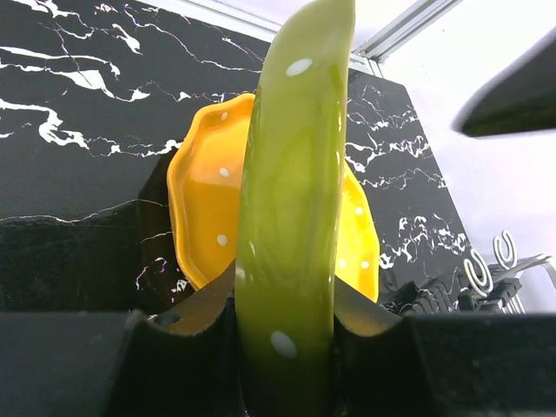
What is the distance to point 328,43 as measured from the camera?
0.083 m

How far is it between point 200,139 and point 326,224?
152mm

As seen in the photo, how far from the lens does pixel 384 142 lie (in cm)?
44.6

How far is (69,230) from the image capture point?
0.549ft

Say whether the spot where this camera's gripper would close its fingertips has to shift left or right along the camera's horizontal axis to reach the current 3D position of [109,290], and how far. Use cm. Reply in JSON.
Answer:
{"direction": "left", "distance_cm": 8.5}

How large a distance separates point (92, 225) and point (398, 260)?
30.1cm

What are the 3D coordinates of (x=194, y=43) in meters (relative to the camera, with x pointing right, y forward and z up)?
(-0.070, 0.269, 0.134)

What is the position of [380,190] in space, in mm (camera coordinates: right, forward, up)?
(115, 395, 25)

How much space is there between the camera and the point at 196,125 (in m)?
0.207

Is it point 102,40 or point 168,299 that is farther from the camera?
point 102,40

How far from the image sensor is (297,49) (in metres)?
0.085

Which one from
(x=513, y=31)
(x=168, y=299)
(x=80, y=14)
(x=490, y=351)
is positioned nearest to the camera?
(x=490, y=351)

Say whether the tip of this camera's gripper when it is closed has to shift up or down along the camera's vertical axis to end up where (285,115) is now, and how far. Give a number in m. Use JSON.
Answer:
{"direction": "up", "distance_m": 0.042}

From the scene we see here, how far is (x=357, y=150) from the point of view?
38.9 centimetres

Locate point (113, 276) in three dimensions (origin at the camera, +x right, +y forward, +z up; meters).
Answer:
(-0.087, 0.174, -0.033)

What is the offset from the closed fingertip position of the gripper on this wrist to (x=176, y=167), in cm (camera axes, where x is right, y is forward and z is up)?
(-5.7, 4.1, 4.5)

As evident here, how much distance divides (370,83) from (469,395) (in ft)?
1.649

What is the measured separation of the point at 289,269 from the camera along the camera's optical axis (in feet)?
0.251

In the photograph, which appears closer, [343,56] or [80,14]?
[343,56]

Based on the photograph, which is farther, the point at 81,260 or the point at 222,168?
the point at 222,168

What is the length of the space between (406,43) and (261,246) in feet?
1.965

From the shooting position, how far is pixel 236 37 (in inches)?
12.16

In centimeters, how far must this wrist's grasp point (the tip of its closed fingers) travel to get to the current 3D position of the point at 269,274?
7.1

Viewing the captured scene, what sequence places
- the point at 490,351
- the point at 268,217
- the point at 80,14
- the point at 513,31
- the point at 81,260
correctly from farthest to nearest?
the point at 513,31, the point at 80,14, the point at 81,260, the point at 268,217, the point at 490,351

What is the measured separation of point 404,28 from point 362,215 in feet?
1.318

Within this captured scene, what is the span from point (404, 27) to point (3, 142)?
0.561m

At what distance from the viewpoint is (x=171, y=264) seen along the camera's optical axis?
0.197 metres
